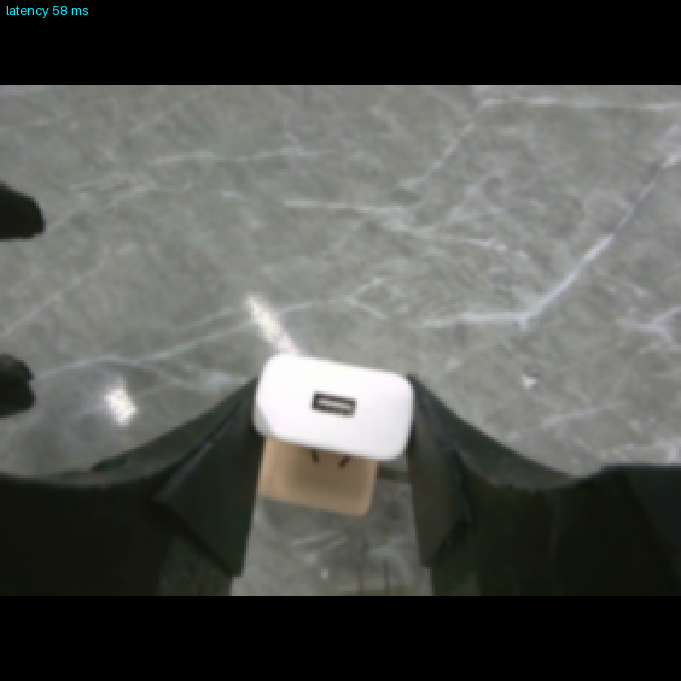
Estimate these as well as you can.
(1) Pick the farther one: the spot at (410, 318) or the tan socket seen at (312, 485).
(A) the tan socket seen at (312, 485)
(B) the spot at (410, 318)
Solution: B
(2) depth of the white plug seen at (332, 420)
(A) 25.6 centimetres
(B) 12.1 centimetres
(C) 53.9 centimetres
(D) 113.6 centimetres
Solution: B
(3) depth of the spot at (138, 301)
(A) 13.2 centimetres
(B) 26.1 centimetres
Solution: B
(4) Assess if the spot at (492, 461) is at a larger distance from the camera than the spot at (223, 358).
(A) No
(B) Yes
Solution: A
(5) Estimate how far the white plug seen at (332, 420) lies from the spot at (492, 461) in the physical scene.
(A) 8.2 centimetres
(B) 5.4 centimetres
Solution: B
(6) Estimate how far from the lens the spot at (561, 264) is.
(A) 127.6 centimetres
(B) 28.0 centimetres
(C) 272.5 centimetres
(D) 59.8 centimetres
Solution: B
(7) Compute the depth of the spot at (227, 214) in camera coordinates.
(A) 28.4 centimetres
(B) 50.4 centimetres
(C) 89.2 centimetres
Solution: A
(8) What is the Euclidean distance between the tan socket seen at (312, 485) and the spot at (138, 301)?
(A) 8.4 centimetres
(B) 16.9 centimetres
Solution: B
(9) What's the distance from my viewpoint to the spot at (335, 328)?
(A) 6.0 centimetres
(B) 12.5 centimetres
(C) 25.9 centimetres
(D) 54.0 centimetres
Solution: C
